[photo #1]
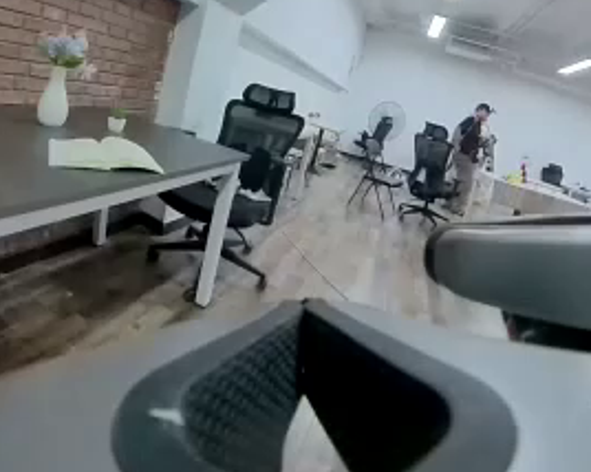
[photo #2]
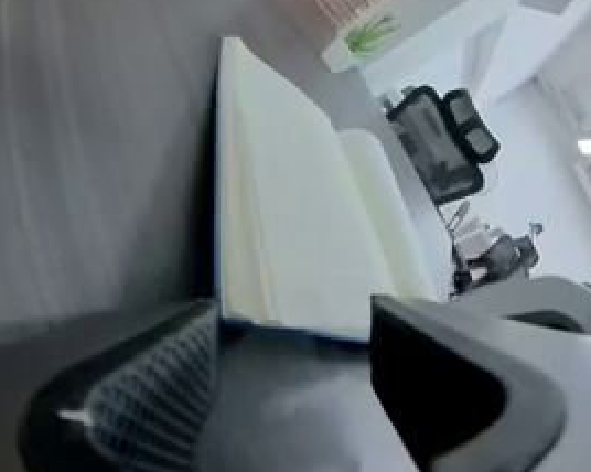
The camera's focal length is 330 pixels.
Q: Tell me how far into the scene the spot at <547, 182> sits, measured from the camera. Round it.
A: about 4.1 meters
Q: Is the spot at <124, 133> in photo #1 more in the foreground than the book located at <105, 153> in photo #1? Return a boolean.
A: false
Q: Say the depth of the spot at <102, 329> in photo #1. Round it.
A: about 1.3 meters
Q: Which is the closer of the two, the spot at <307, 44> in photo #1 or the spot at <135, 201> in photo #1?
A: the spot at <135, 201> in photo #1
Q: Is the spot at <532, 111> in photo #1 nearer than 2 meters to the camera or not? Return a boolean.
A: false
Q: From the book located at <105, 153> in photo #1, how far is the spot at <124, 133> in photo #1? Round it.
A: about 0.4 meters
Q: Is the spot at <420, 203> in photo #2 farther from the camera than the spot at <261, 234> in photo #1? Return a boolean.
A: false
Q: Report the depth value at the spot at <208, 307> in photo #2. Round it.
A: about 0.1 meters
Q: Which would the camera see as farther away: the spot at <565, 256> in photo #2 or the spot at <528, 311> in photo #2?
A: the spot at <565, 256> in photo #2
